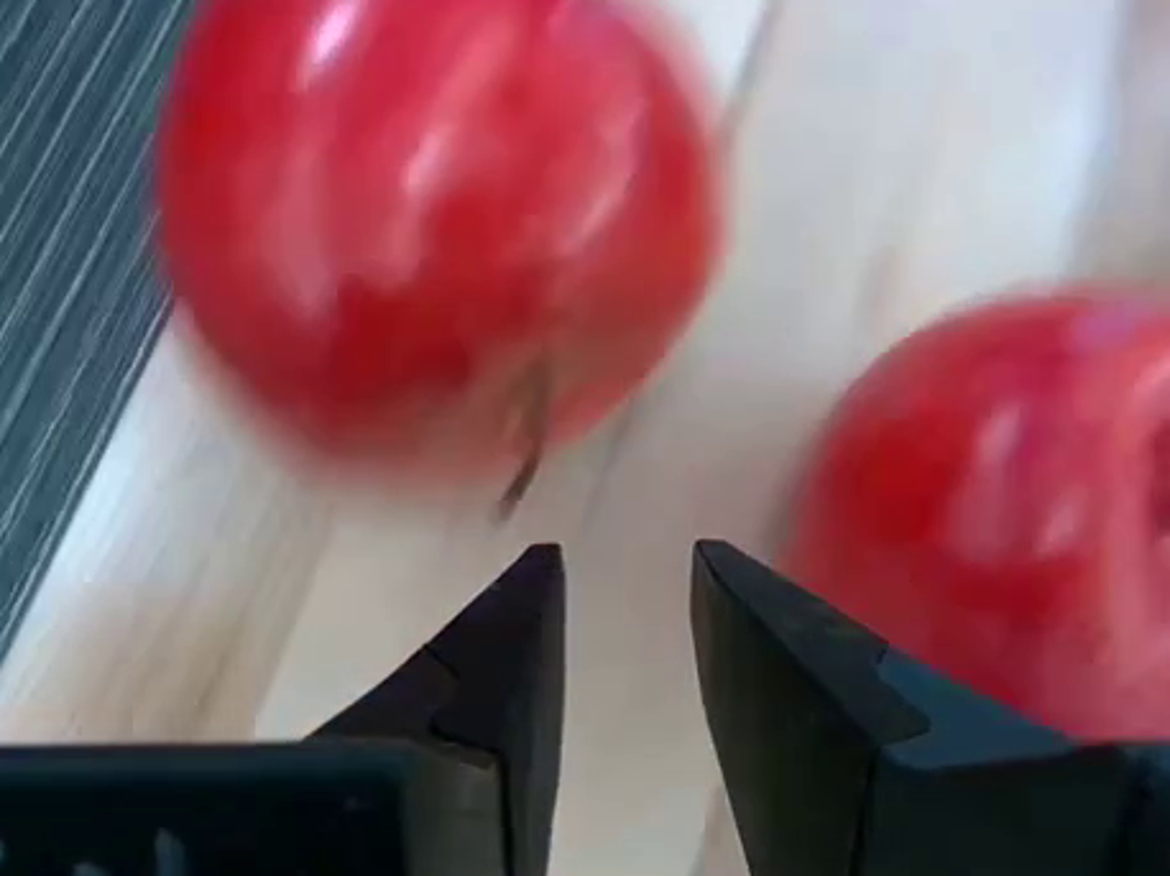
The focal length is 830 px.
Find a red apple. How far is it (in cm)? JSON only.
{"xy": [435, 177], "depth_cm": 9.8}
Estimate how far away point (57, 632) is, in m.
0.139
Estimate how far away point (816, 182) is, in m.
0.187
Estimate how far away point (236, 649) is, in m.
0.146
